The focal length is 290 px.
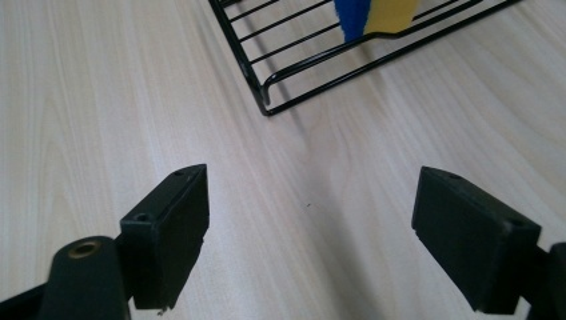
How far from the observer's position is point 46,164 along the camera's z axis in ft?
0.676

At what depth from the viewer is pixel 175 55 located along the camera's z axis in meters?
0.220

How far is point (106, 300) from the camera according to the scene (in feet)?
0.159

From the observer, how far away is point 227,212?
17.6 cm

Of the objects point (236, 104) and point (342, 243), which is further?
point (236, 104)

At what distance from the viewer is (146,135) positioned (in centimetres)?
20.2

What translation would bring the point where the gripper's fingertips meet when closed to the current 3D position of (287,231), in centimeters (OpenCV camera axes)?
(-0.6, 3.5, 5.5)

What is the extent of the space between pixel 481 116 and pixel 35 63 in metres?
0.335

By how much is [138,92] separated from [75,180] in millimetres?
75

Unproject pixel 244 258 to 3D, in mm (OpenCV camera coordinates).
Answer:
(-22, 56, 166)

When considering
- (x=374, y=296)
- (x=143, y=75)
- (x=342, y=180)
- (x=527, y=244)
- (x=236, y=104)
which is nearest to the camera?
(x=527, y=244)

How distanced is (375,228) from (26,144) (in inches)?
9.96

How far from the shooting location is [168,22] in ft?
0.763

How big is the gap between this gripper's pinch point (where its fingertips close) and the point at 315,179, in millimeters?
63

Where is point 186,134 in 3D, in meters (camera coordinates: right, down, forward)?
(-0.066, -0.018, 0.198)

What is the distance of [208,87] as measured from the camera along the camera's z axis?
0.206 metres

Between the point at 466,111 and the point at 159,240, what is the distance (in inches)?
7.19

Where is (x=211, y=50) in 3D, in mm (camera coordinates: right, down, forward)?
(-53, -82, 217)

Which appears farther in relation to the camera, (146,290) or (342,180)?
(342,180)

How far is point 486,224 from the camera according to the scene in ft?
0.220

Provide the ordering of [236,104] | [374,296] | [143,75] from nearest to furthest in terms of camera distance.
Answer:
1. [374,296]
2. [236,104]
3. [143,75]

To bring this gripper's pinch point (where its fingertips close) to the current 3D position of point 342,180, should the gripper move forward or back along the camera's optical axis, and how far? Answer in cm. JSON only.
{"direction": "forward", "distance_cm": 6.0}

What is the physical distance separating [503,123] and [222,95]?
17.6 centimetres

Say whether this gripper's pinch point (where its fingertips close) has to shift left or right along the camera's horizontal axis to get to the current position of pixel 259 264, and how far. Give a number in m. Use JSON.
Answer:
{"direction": "left", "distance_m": 0.022}

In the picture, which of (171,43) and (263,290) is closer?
(263,290)

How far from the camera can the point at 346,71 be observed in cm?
19.5

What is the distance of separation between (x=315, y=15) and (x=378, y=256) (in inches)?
6.71
